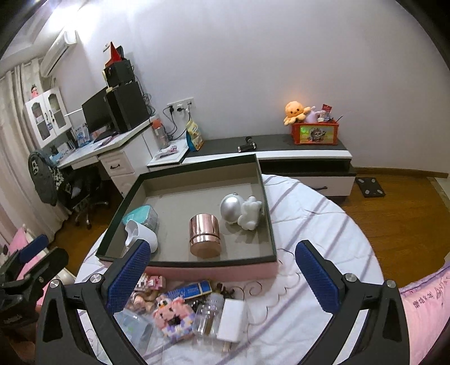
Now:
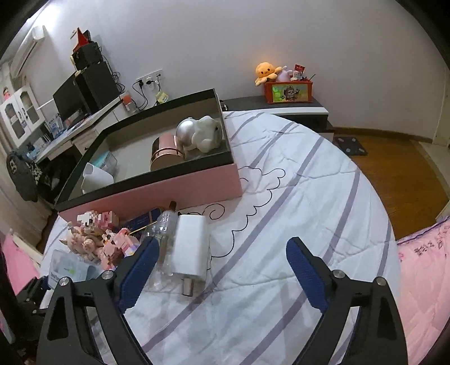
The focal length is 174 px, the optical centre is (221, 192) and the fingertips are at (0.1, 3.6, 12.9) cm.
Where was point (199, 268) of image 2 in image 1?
[238, 337]
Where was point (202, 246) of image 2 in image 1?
[241, 323]
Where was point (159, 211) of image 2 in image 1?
[207, 284]
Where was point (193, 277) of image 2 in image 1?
[232, 342]
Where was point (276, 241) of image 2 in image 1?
[297, 316]
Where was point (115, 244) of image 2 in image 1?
[174, 312]
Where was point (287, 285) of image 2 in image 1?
[300, 347]
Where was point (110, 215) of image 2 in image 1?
[161, 280]
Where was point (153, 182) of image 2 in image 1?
[201, 267]
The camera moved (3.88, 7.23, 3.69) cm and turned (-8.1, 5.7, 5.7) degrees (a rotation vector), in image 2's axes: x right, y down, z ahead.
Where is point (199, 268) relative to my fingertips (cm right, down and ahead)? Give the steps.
Match in image 1: (238, 337)
Lens distortion: too large to triangulate
Depth by eye ≈ 11.8 cm
Right of the camera ≈ -1.6 cm
Down from the camera ≈ 5.5 cm
Offset = (right, down, depth) − fingertips = (-1.6, 5.5, 11.8) − (0.1, 3.6, 12.9) = (-1.7, 1.9, -1.1) cm
If I closed now, would that point be between the fingertips? maybe
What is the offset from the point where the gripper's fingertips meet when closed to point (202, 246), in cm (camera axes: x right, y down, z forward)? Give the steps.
Match in image 1: (241, 323)
Lens distortion: too large to triangulate
Depth by eye ≈ 13.2 cm
Right of the camera = (x − centre x) × depth ÷ focal length = (202 − 221) × 13.2 ÷ 174 = -1.4 cm
Down from the camera = (y − centre y) × depth ÷ focal length = (246 − 192) × 13.2 ÷ 174 = 4.1 cm
Offset = (right, down, depth) − fingertips = (-1.4, 4.1, 13.2) − (0.1, 3.6, 12.9) = (-1.5, 0.5, 0.3) cm
If I closed now, would that point be between the fingertips? yes
